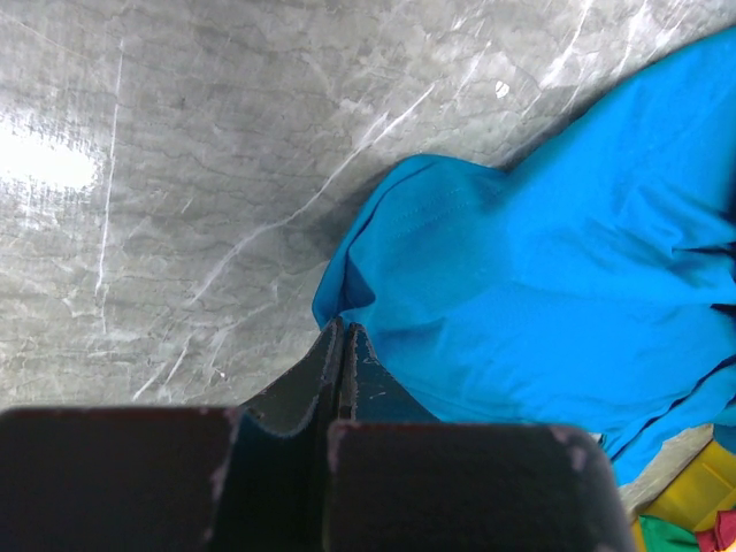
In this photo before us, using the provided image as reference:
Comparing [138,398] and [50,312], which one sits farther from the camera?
[138,398]

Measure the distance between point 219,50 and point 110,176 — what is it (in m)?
0.06

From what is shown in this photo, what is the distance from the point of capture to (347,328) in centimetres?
13.9

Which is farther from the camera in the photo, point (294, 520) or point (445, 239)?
point (445, 239)

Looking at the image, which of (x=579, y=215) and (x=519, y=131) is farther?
(x=579, y=215)

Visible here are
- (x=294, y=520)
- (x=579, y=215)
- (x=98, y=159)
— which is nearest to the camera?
(x=294, y=520)

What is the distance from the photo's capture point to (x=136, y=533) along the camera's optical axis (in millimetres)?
29

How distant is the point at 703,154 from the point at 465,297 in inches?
6.60

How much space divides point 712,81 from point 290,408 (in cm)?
26.5

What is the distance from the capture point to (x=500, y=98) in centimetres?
19.3

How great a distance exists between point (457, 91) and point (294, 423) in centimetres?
15.8

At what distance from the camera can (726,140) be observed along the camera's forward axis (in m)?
0.25

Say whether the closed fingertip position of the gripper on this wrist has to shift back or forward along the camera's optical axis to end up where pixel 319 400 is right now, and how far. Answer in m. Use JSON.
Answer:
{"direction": "back", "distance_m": 0.066}

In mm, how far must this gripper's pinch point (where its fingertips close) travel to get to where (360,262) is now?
52

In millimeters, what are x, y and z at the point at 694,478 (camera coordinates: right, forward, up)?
(426, 578, -260)

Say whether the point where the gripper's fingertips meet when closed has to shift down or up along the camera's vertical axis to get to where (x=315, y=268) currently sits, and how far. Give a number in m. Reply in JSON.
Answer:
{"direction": "up", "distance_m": 0.022}

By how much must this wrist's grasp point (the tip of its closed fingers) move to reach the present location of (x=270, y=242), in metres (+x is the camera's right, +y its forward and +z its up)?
(-0.034, 0.037, 0.033)

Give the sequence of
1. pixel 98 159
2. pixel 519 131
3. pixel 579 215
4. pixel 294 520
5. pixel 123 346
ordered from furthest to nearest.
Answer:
pixel 579 215
pixel 519 131
pixel 123 346
pixel 98 159
pixel 294 520

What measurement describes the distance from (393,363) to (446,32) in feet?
0.54

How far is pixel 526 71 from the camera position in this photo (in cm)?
19.1

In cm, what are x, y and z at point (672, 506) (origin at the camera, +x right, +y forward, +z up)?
(40.6, 59.1, -30.2)

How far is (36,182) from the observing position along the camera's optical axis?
143 millimetres

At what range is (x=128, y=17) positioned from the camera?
5.13 inches

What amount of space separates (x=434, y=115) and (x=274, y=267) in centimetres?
9.2

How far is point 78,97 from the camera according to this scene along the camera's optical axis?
0.14 metres

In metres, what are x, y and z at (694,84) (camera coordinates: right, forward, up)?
(0.162, 0.220, 0.096)

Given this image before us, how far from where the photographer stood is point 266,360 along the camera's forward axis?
0.22 m
